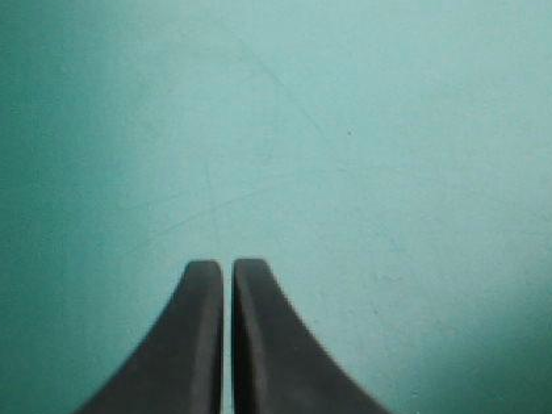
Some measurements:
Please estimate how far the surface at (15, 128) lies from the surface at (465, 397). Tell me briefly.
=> Best guess: 30.9 centimetres.
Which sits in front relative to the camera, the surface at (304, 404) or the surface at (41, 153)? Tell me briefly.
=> The surface at (304, 404) is the nearer one.
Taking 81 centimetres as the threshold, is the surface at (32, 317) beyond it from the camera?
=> no
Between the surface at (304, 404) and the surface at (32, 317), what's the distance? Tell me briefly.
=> Roughly 31.6 centimetres in a straight line.
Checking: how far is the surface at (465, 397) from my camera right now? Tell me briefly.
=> Approximately 39.2 centimetres.
